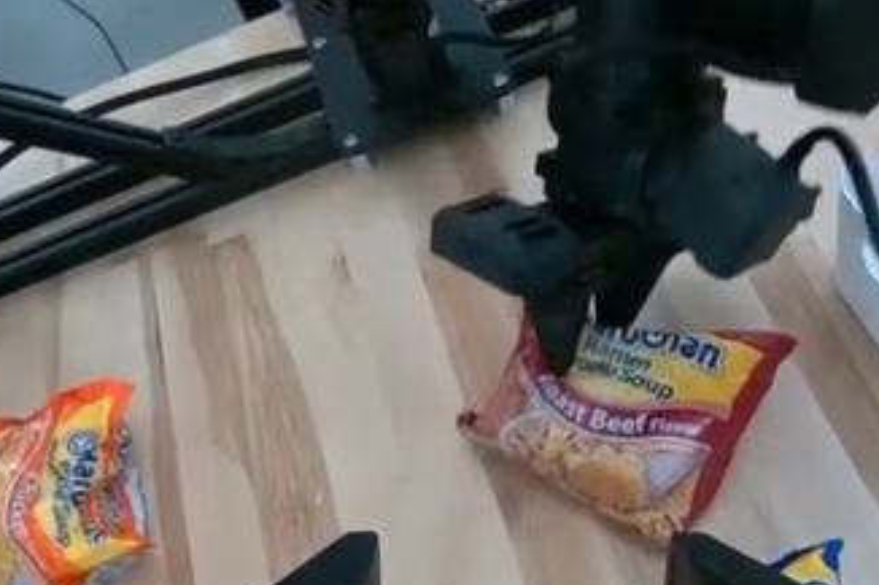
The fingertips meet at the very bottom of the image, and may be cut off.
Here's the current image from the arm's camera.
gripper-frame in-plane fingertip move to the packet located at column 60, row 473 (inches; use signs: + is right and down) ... [-9.1, 5.7]
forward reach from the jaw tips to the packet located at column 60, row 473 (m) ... 0.356
